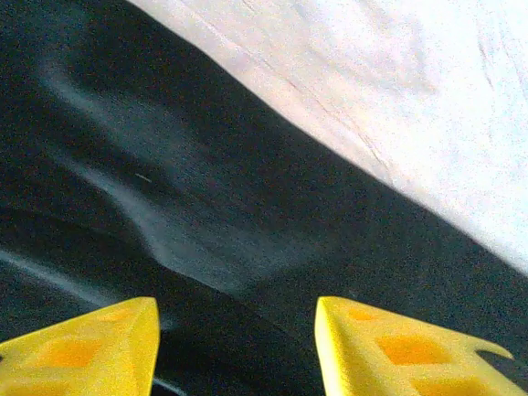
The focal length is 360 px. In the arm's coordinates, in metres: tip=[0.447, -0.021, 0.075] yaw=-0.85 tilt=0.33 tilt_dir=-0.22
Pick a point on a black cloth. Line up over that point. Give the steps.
Black cloth: pixel (118, 172)
Going straight down, the gripper lands at: (204, 244)
Gap right in the picture: about -0.028 m
Gap up in the picture: about 0.029 m
Picture right, in the arm's axes = (cos(yaw), sin(yaw)) = (cos(-0.85), sin(-0.85)) = (0.660, -0.751)
Picture up, in the arm's axes = (-sin(yaw), cos(yaw)) = (0.751, 0.660)
Move = gap right * picture right + gap up * picture up = -0.028 * (0.660, -0.751) + 0.029 * (0.751, 0.660) = (0.003, 0.040) m
Goal = tip + move = (0.447, -0.021) + (0.003, 0.040) = (0.450, 0.019) m
Distance to move = sqrt(0.003^2 + 0.040^2) = 0.040 m
Lined up to begin with (within 0.02 m)? 0.040 >= 0.02, so no
